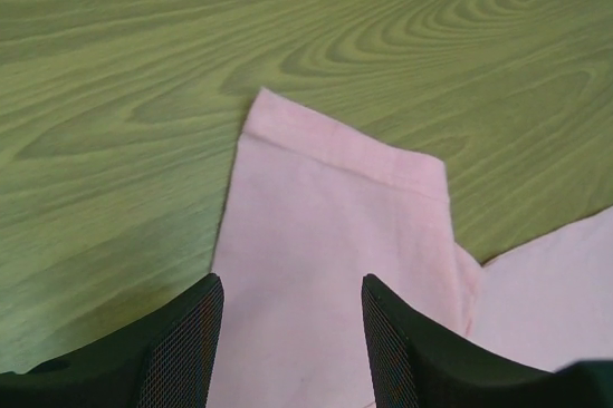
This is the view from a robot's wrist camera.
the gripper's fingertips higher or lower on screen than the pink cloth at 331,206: Lower.
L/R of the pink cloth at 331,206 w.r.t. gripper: Right.
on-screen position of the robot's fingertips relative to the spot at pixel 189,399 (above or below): Above.
